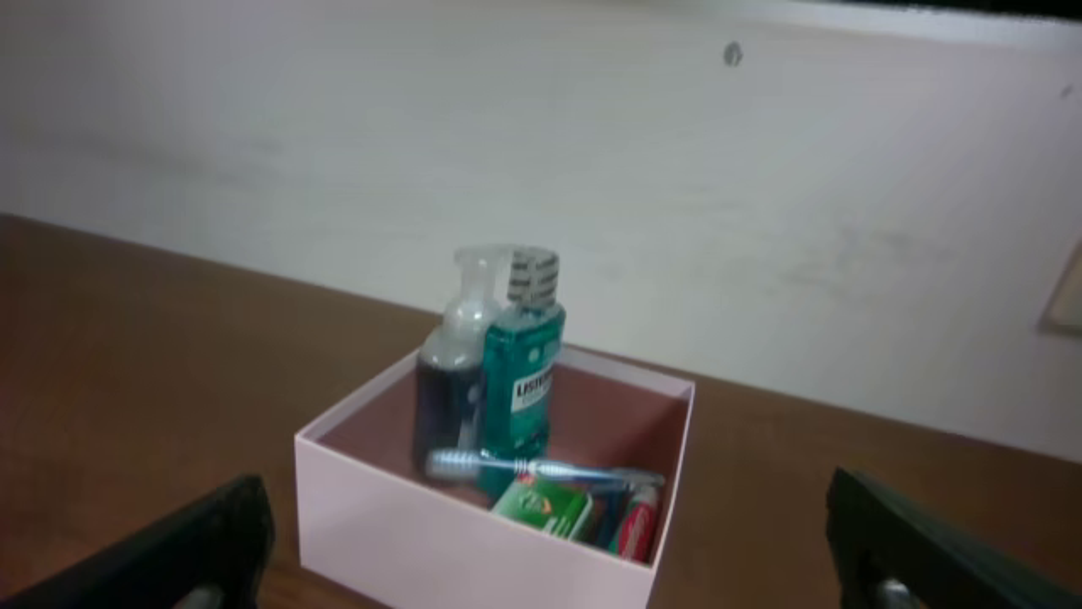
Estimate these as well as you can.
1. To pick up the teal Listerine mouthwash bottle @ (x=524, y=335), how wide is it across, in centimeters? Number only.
5.1
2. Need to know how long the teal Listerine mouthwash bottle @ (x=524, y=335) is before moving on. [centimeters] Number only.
14.8
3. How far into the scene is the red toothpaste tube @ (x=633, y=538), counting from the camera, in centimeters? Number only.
35.0
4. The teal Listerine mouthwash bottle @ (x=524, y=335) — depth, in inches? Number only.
14.0
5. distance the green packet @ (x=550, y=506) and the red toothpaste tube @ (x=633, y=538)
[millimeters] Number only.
56
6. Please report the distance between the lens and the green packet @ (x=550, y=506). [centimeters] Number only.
35.5
